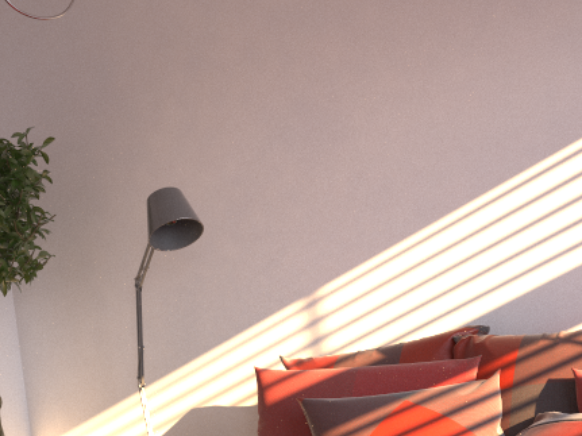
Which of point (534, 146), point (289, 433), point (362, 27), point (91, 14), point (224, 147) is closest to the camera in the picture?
point (289, 433)

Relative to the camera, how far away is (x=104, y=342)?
4.97m

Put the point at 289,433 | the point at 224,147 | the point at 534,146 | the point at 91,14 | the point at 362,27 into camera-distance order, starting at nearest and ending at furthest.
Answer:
1. the point at 289,433
2. the point at 534,146
3. the point at 362,27
4. the point at 224,147
5. the point at 91,14

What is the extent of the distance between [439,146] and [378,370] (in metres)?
0.85

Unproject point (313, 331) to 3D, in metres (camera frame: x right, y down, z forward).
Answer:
(0.09, 0.42, 4.46)

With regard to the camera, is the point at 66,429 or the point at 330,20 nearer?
the point at 330,20

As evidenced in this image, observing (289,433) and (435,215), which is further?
(435,215)

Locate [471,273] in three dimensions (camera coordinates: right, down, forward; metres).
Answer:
(0.61, 0.19, 4.15)

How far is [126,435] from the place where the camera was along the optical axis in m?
4.93

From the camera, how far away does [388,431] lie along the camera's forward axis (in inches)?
136

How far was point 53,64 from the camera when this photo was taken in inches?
199

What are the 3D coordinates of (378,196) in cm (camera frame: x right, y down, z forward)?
(31, -7, 432)

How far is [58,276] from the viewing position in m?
5.09

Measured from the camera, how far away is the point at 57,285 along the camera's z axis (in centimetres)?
509

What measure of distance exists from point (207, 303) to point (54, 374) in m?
0.88

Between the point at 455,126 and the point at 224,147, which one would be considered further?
the point at 224,147

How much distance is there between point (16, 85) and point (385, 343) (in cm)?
202

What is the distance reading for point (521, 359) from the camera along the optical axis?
12.2 feet

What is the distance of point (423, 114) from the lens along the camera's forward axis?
423cm

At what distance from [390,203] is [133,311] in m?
1.24

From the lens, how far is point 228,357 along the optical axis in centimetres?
466

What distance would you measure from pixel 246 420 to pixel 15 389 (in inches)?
46.2

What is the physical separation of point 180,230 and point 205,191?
1.93ft
